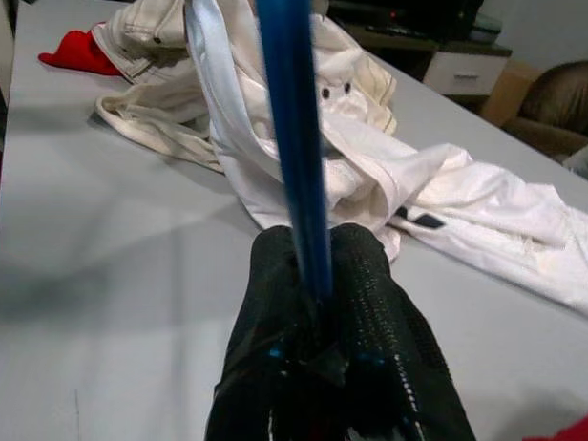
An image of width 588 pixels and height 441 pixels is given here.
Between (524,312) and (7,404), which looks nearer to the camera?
(7,404)

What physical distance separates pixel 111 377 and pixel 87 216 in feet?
0.42

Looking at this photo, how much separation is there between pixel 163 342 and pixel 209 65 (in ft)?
0.56

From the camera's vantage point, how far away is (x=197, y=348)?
8.51 inches

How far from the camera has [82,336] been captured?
20.5 centimetres

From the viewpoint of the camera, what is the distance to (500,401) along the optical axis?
0.24 meters

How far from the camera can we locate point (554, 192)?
0.47m

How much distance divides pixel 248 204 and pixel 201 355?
0.420 feet

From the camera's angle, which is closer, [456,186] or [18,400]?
[18,400]

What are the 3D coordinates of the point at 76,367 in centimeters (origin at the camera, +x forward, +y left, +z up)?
(19.2, 10.8, -7.3)

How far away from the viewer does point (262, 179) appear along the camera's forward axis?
0.30 m

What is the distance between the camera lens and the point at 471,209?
386mm

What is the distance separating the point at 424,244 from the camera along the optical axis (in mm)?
350

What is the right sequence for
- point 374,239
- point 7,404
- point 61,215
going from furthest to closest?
point 61,215
point 7,404
point 374,239

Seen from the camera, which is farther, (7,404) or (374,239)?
(7,404)

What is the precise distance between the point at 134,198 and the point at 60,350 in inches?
5.28

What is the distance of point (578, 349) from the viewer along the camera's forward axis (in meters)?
0.30

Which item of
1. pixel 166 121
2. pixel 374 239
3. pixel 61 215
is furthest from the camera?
pixel 166 121

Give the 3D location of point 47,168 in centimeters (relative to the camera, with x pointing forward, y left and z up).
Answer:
(30.2, 19.4, 4.1)

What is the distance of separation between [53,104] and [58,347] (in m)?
0.28

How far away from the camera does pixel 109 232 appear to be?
26.7 centimetres

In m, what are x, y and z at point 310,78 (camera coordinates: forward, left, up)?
(0.050, -0.002, 0.018)

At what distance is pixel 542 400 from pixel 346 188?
19.2 centimetres
